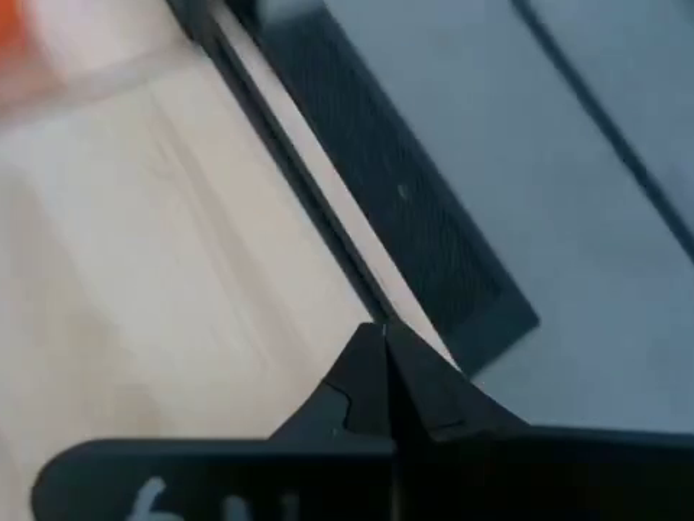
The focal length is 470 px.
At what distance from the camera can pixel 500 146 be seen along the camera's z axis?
5.108 feet

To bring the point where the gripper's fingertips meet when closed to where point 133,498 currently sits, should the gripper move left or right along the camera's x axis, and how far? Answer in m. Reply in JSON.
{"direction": "left", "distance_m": 0.022}

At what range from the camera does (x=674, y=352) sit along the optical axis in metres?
1.524

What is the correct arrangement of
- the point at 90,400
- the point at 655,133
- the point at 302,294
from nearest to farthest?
the point at 90,400, the point at 302,294, the point at 655,133

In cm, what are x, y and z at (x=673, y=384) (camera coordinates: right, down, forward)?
(102.4, 38.9, 148.9)

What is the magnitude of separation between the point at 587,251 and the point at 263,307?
4.988 feet

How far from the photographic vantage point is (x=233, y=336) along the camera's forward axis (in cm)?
25.6

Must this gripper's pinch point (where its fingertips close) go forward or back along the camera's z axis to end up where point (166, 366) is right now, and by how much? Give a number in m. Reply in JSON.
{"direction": "forward", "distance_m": 0.133}

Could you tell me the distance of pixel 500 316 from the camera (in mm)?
1298

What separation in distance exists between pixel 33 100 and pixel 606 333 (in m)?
1.584

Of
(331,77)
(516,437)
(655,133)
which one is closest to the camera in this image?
(516,437)

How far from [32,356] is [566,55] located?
1987 millimetres

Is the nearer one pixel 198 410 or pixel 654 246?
pixel 198 410

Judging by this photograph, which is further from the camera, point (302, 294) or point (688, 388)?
point (688, 388)

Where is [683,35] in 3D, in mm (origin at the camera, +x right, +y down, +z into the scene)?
(1396, -936, 1973)

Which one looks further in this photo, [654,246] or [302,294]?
[654,246]

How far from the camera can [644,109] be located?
179.3 centimetres

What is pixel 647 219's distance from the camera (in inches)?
64.81

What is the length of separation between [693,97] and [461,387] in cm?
236.1

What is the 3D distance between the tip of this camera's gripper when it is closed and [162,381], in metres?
0.173

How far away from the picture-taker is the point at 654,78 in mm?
1854

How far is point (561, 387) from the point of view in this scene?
1373 millimetres

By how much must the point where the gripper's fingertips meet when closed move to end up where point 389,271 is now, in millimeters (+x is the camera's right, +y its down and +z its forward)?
(24, -11, 224)

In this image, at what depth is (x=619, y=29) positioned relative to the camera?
6.158ft

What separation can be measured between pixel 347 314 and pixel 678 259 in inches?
70.01

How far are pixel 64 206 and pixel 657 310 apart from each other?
176.3cm

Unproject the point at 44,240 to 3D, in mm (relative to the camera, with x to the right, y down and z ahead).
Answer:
(-161, -10, 239)
